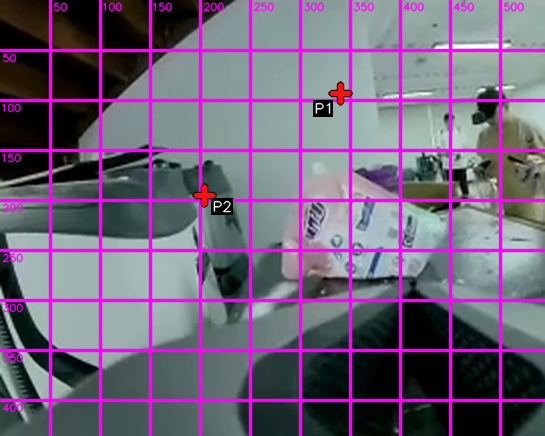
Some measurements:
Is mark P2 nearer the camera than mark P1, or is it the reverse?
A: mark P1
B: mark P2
B
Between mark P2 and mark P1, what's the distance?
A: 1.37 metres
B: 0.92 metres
B
